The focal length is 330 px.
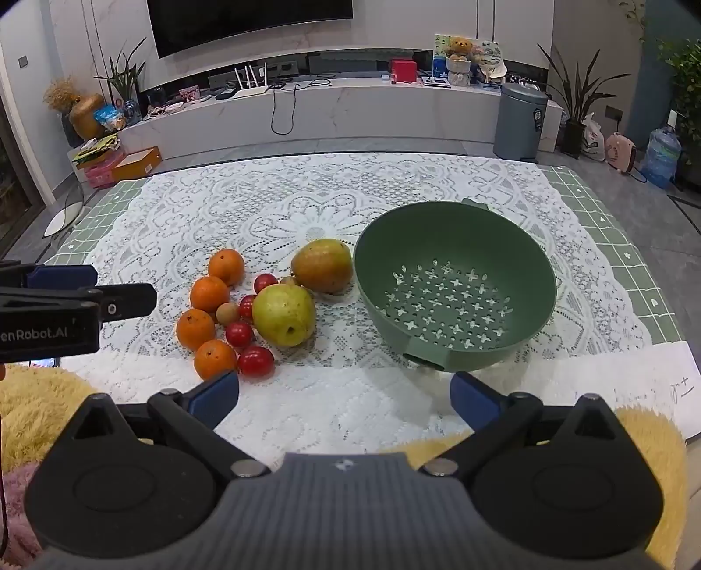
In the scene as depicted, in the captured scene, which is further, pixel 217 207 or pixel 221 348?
pixel 217 207

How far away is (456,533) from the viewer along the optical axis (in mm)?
37

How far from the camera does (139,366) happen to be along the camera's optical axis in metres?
0.328

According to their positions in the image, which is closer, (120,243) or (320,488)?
(320,488)

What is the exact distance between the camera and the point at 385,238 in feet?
1.149

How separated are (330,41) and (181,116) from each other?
989mm

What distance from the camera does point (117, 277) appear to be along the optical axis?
438mm

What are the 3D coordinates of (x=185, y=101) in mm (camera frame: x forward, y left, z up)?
(1704, 1047, 1271)

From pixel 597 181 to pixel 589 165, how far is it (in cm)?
22.4

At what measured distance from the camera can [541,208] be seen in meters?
0.479

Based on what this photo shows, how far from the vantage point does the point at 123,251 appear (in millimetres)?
478

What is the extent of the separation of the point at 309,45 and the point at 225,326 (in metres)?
1.868

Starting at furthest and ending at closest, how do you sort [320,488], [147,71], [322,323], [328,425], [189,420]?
[147,71]
[322,323]
[328,425]
[189,420]
[320,488]

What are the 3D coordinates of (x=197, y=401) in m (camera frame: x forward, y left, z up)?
(0.097, 0.049, -0.035)

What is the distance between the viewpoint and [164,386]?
0.311m

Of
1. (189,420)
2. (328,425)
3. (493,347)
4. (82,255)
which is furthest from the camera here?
(82,255)

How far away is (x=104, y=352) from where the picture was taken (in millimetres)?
342

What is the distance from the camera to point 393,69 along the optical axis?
1.495 metres

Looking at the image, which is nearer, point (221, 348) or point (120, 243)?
point (221, 348)

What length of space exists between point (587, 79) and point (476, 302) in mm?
1949

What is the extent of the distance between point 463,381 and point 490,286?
0.279 metres

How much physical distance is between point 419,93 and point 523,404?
1.787 meters

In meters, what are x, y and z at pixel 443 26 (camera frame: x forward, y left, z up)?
(1.325, -0.554, 1.509)
